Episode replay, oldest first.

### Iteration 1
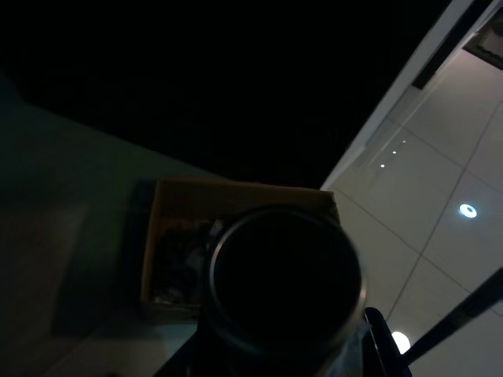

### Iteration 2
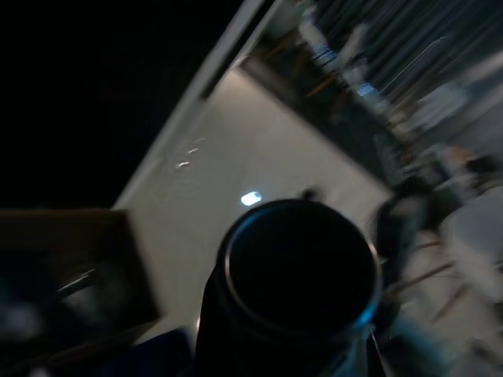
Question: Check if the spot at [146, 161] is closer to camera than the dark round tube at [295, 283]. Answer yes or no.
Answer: No

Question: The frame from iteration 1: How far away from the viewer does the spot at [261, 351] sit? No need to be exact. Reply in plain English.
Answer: The camera sees the spot at [261, 351] at a depth of 6 cm.

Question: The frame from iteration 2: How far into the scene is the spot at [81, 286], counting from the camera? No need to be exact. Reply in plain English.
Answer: The camera's distance to the spot at [81, 286] comes out to 72 cm.

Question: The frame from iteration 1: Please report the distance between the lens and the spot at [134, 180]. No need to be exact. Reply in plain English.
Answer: From where the picture was taken, the spot at [134, 180] is about 86 cm away.

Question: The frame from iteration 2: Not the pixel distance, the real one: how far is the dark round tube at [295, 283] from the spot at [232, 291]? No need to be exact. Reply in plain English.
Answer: Straight-line distance, the dark round tube at [295, 283] to the spot at [232, 291]: 2 cm.

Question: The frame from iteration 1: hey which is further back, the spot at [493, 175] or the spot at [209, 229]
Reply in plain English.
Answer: Looking at the spot at [493, 175] and the spot at [209, 229], the one further back is the spot at [493, 175].

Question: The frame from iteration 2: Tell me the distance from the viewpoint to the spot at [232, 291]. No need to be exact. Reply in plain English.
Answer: In camera coordinates, the spot at [232, 291] has a depth of 8 cm.

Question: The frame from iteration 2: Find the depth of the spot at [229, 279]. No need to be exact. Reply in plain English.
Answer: The z-distance from the camera to the spot at [229, 279] is 8 cm.

